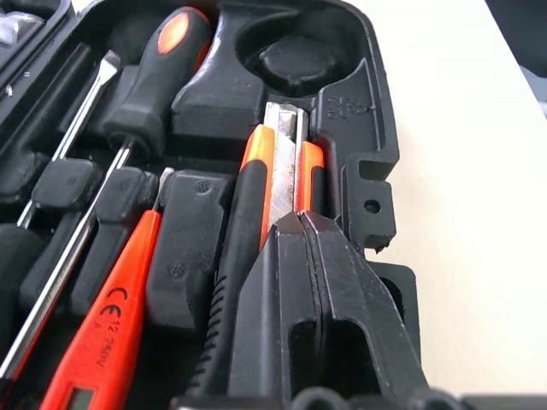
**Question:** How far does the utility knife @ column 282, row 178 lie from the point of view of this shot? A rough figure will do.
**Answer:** 0.11 meters.

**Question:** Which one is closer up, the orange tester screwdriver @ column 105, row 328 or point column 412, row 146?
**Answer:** The orange tester screwdriver @ column 105, row 328.

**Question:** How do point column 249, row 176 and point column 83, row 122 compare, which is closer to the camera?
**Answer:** Point column 249, row 176.

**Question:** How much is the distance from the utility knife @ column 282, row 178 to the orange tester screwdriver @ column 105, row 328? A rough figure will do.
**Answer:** 0.07 meters.

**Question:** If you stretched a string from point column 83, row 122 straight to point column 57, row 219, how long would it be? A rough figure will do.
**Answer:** 0.04 meters.

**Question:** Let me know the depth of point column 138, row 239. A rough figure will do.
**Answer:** 0.10 meters.

